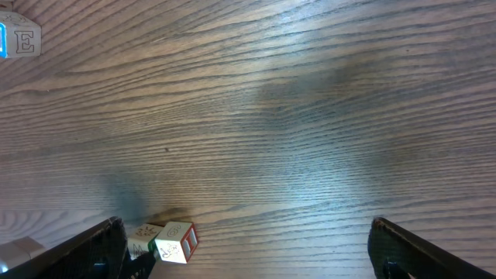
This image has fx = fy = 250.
So is the blue-faced cube at column 19, row 30 left of the fingers, or right of them? Reply in plain English.
Relative to the end effector, the blue-faced cube at column 19, row 30 falls on the left.
How far ahead along the tool axis is the pale block at column 176, row 241 from the TCP? Use meters. Reply in plain English.
Looking down the gripper's axis, the fingertips are behind the pale block at column 176, row 241 by 0.112 m.
As viewed from the wrist camera, by how much is the pale block at column 176, row 241 above or below the gripper's line? Use meters. Reply in plain English.
Aligning the fingers with the pale block at column 176, row 241, as seen in the wrist camera, takes a vertical move of 0.126 m down.
Give the horizontal offset in the image from the fingertips to the pale block at column 176, row 241. Use meters. Reply in plain English.
Laterally, the pale block at column 176, row 241 lies away from the gripper tips by 0.070 m to the left.
Forward gap along the approach axis between gripper tips and the blue-faced cube at column 19, row 30? Use meters. Reply in plain English.
The gripper's remaining advance to be level with the blue-faced cube at column 19, row 30 is 0.162 m.
how much up/down does the arm need to go, in the tool frame, to face the blue-faced cube at column 19, row 30 straight on
Use meters. Reply in plain English.
The up/down offset of the blue-faced cube at column 19, row 30 from the tool axis, in the gripper's frame, is 0.066 m up.
